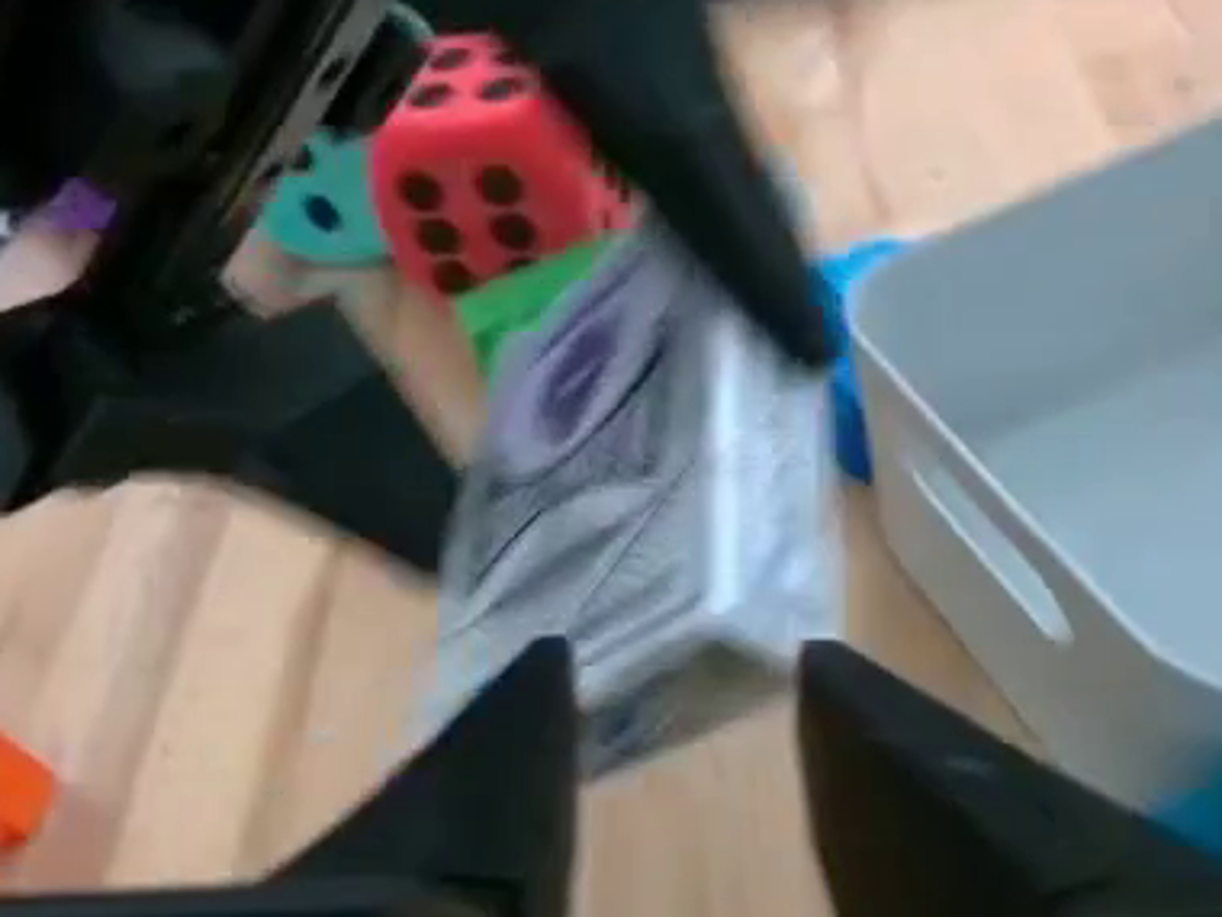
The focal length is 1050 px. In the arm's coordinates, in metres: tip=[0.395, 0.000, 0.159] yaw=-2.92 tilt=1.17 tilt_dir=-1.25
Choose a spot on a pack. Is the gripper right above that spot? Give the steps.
Pack: at (638, 529)
Spot straight below the gripper: (706, 705)
Error right in the picture ≈ -0.006 m
Error up in the picture ≈ 0.023 m
Picture right, in the arm's axes = (cos(yaw), sin(yaw)) = (cos(-2.92), sin(-2.92)) = (-0.976, -0.220)
Picture up, in the arm's axes = (-sin(yaw), cos(yaw)) = (0.220, -0.976)
Move = error right · picture right + error up · picture up = -0.006 · (-0.976, -0.220) + 0.023 · (0.220, -0.976) = (0.011, -0.021) m
New position = tip + move = (0.395, 0.000) + (0.011, -0.021) = (0.406, -0.021) m
Distance to move = √(0.011² + (-0.021)²) = 0.024 m
Lined up (within 0.02 m)? 0.024 ≥ 0.02, so no
